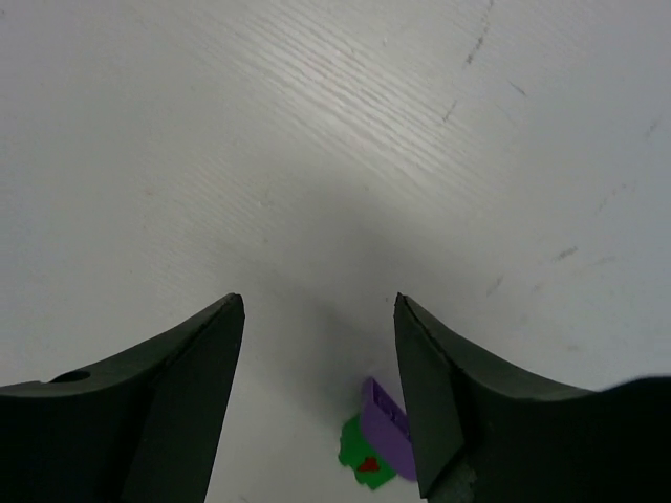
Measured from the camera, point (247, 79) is 0.23m away.
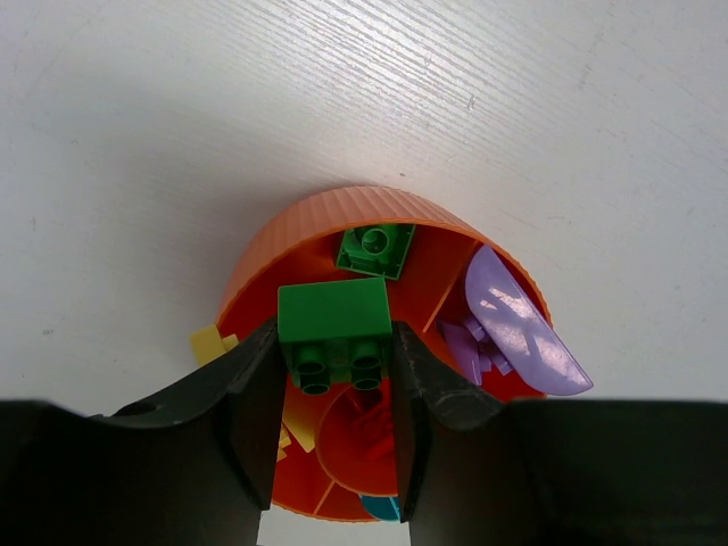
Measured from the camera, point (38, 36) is 0.20m away.
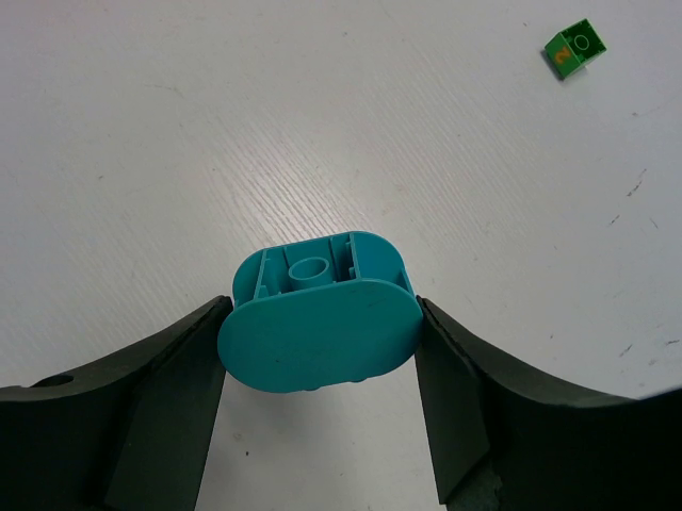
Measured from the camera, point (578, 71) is 0.35m away.
